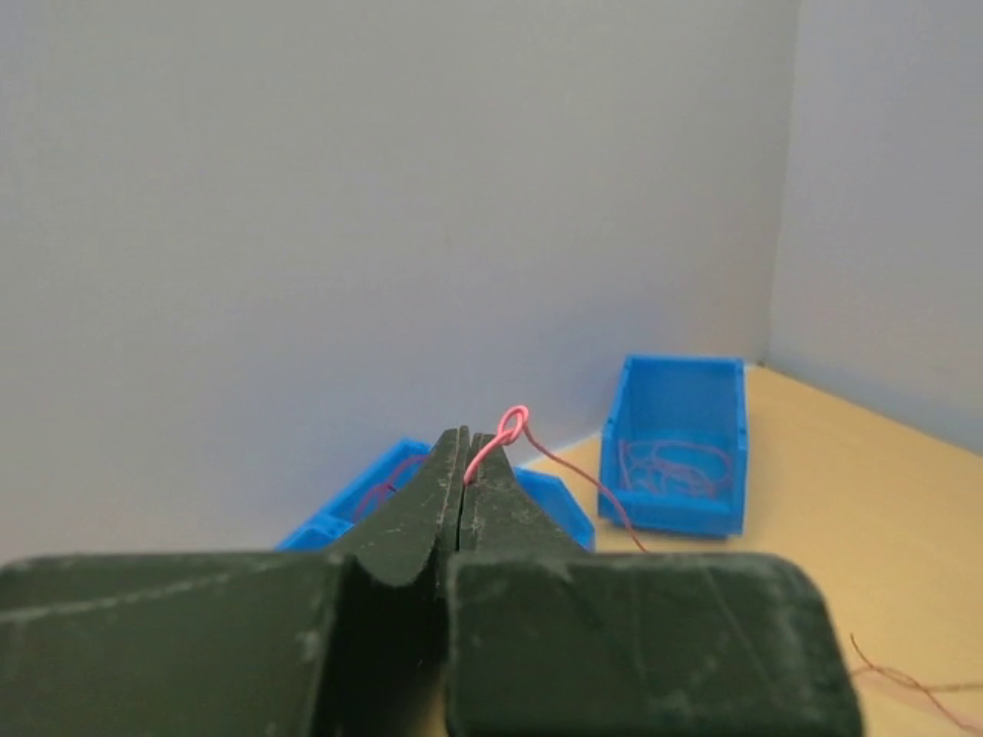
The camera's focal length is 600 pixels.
Is the width of the blue divided bin seen at x=673, y=441 too great for fingers that open to 3 inches? Reply YES or NO.
YES
The blue divided bin seen at x=673, y=441 stays put; if you carried the blue plastic bin seen at x=393, y=469 there, would you move it right or left across the image?
right
